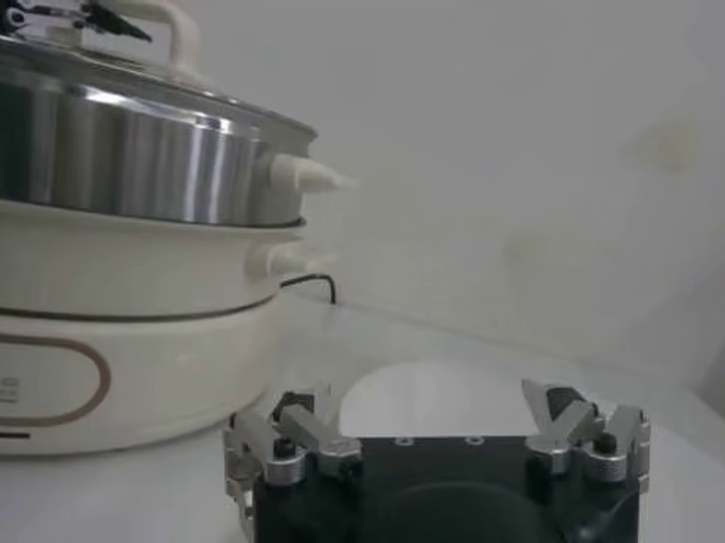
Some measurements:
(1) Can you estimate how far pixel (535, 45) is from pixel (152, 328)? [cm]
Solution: 62 centimeters
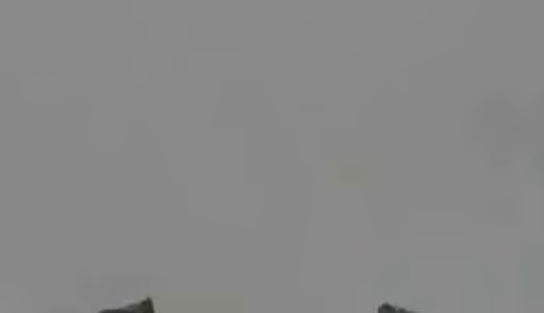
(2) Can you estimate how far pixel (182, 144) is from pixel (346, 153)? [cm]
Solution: 19 centimeters
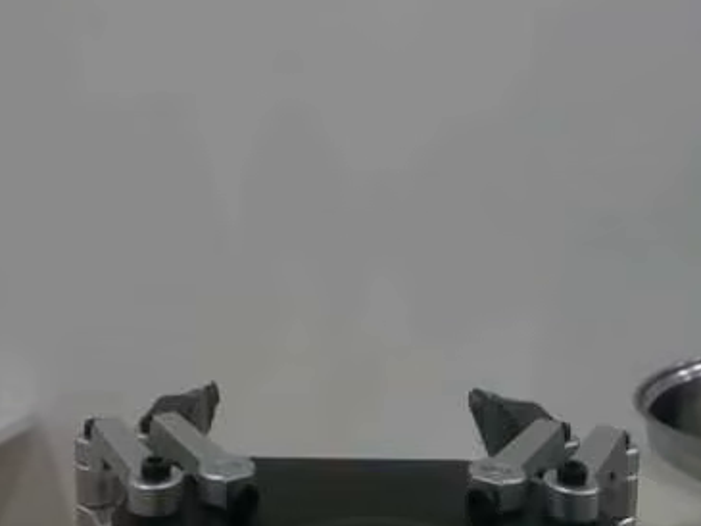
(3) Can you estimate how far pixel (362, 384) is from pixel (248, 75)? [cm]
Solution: 37 centimeters
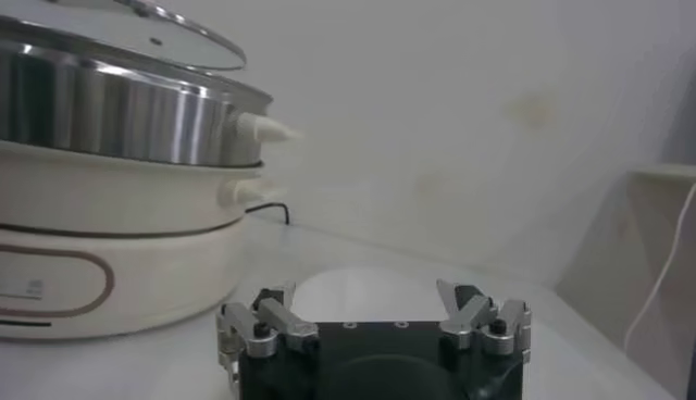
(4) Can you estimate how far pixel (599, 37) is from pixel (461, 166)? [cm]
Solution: 33 centimeters
